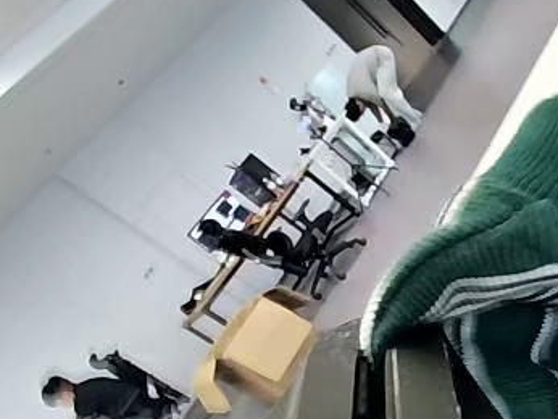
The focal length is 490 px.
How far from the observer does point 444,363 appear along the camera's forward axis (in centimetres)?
6.4

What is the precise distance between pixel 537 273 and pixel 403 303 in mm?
22

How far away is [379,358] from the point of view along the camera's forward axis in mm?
70

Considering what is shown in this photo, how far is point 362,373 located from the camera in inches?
2.70

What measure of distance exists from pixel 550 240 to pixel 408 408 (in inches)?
1.38

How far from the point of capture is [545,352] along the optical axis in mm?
83

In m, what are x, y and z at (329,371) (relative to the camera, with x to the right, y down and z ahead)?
(0.007, 0.024, 0.069)

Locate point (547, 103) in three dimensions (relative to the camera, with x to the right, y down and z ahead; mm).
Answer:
(43, -17, 77)

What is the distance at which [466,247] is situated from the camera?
0.07m

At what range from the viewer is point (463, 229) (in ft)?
0.23

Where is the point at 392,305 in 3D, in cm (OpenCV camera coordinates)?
(1.7, 1.5, 7.3)

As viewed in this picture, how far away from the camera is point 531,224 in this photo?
70mm

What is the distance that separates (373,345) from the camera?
0.07 m

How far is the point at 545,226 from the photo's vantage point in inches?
2.79
